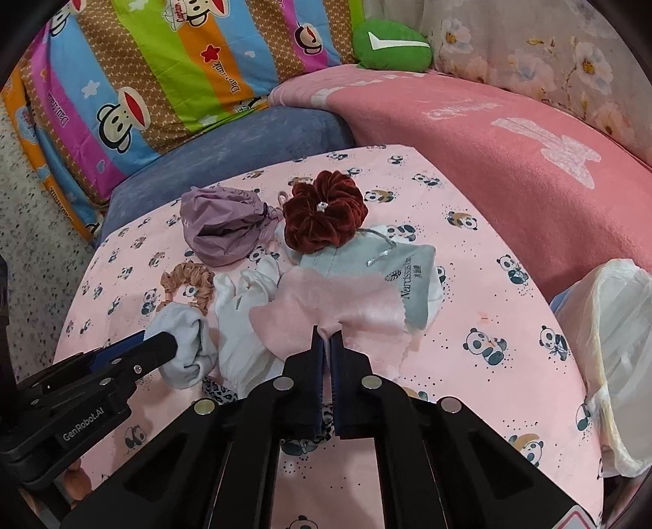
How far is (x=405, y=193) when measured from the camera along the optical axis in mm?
281

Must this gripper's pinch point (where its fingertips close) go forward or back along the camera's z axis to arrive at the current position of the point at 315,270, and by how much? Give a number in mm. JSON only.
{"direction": "forward", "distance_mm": 39}

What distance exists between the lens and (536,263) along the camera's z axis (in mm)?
290

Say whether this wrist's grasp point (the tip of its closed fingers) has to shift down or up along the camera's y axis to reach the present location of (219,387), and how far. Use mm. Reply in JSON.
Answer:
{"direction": "down", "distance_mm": 48}

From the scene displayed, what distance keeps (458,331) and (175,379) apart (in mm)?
205

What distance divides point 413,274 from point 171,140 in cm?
89.6

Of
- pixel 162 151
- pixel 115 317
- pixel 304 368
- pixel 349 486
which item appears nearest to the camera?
pixel 304 368

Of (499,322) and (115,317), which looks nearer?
(499,322)

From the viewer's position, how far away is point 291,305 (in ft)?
0.473

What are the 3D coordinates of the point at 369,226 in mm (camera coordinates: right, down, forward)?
(43, -48, 252)

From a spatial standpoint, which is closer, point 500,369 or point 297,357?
point 297,357

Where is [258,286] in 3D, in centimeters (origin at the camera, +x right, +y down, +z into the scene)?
(-5.6, 1.0, 20.2)

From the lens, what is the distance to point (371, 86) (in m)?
0.542

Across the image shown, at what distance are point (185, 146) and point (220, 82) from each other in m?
0.253

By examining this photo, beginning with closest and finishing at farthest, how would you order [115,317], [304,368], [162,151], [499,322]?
[304,368]
[499,322]
[115,317]
[162,151]

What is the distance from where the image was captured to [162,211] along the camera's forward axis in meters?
0.378

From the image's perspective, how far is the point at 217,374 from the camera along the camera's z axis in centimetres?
16.9

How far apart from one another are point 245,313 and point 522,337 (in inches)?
8.57

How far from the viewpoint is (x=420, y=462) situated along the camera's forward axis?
46mm

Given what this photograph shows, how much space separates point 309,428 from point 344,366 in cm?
3.0

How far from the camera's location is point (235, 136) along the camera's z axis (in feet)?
2.029

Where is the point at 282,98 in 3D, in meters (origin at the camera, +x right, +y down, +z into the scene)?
(-0.161, -0.626, 0.731)

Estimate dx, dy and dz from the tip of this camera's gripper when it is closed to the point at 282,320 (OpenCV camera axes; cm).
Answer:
(-2.6, -1.0, 1.1)

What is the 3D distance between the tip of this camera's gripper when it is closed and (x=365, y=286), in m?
0.038

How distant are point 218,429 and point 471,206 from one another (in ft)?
1.001

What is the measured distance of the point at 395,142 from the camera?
1.479ft

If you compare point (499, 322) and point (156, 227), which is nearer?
point (499, 322)
